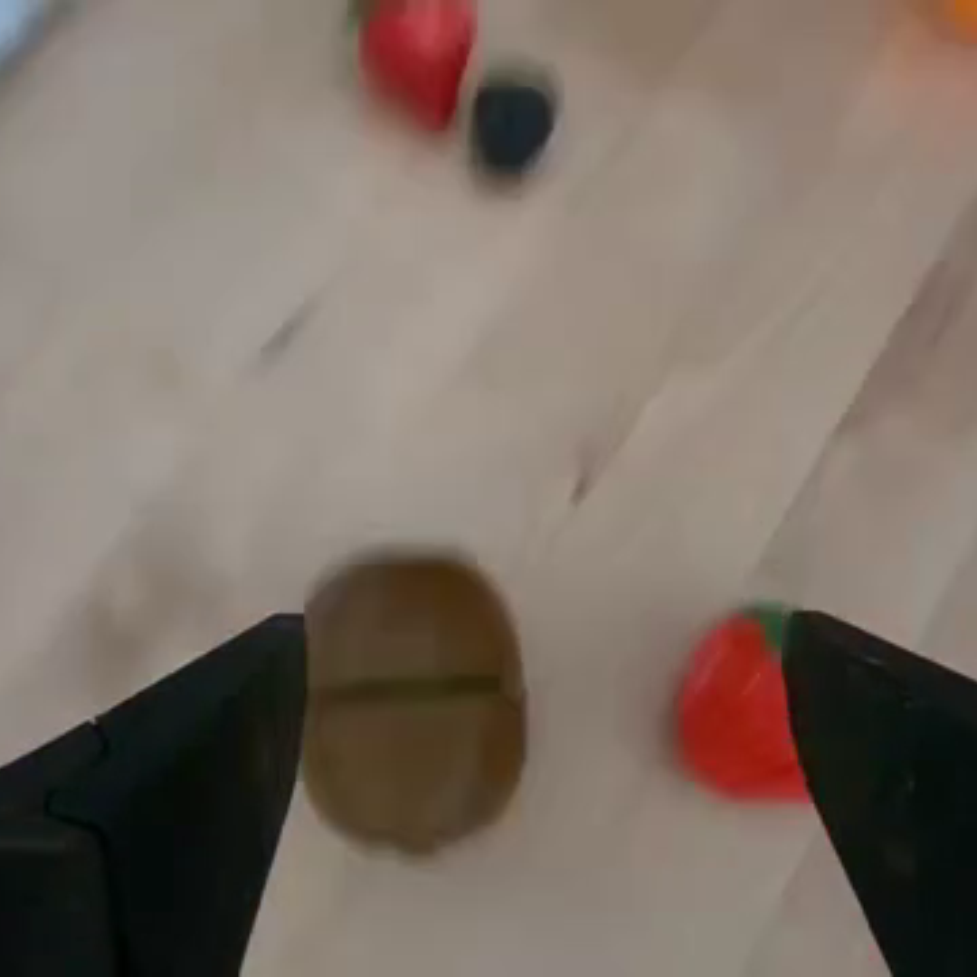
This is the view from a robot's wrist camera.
Measured from the fingertips, the brown kiwi at 413,742 is 7.7 cm away.
